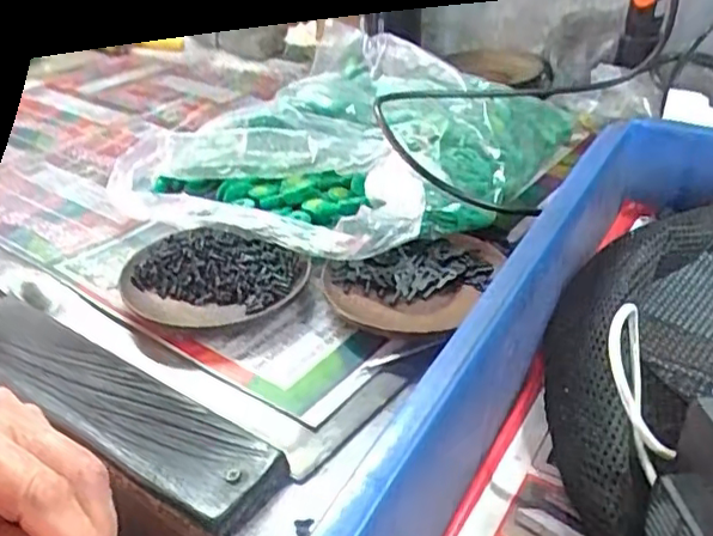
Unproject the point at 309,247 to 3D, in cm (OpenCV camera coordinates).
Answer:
(-3.2, -1.4, 47.0)

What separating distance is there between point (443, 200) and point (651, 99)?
31.1 cm

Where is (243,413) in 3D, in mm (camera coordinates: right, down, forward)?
(-61, 78, 375)

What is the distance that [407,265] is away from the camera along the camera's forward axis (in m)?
0.464

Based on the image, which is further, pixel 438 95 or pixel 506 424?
pixel 438 95

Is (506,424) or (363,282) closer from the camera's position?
(506,424)

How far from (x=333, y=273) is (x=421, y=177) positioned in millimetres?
96

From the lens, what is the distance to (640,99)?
65.4 cm

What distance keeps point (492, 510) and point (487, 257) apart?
20.4cm

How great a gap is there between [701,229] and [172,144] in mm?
416

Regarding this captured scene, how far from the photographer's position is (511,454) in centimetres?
32.8

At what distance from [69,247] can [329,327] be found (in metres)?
0.227

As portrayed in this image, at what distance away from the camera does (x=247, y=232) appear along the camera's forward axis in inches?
18.87

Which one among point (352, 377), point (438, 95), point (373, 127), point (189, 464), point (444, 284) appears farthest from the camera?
point (438, 95)

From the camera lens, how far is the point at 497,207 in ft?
1.627

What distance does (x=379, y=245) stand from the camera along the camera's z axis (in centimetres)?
44.9

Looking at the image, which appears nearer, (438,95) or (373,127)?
(373,127)

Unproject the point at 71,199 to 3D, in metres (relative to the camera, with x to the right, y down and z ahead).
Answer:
(-0.247, -0.060, 0.602)

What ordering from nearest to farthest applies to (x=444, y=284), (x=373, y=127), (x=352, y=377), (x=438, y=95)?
(x=352, y=377), (x=444, y=284), (x=373, y=127), (x=438, y=95)

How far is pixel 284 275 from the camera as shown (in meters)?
0.454

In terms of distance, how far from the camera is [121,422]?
351mm

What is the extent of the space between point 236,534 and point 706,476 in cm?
19.0

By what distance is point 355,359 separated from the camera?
1.311 feet
